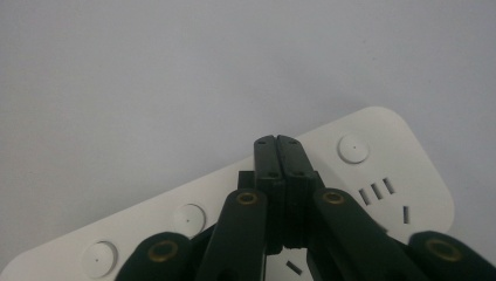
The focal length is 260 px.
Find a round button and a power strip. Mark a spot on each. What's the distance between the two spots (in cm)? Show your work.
Round button: at (352, 146), depth ≈ 12.2 cm
Power strip: at (367, 155), depth ≈ 12.0 cm
Gap in the image plane ≈ 0.8 cm
Depth gap = 12.2 - 12.0 = 0.2 cm
Total distance = sqrt(gap in the image plane^2 + depth gap^2) = sqrt(0.8^2 + 0.2^2) = 0.8 cm
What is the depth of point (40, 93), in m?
0.17
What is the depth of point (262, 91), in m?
0.17
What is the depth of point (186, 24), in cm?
18.3
